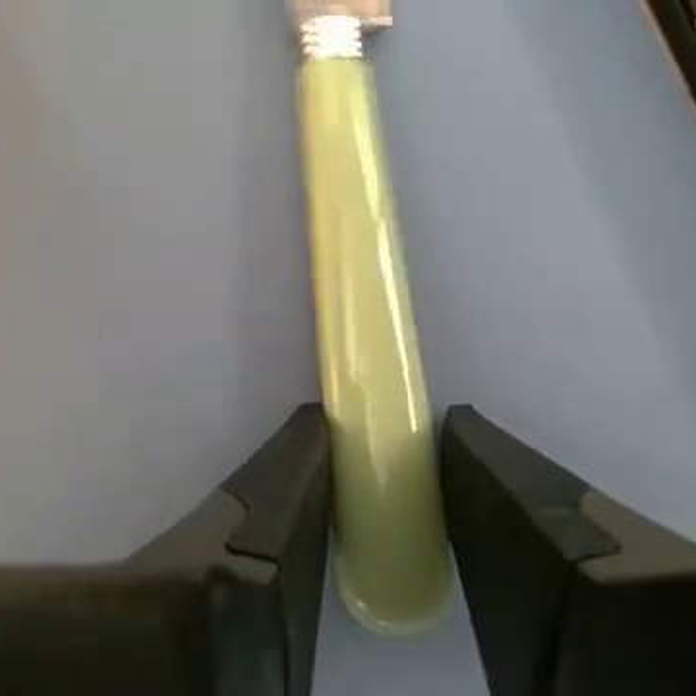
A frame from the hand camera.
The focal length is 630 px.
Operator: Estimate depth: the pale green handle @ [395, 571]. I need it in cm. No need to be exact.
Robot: roughly 9 cm
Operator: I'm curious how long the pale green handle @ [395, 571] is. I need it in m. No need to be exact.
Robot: roughly 0.09 m
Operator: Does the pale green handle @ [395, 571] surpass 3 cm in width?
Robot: no
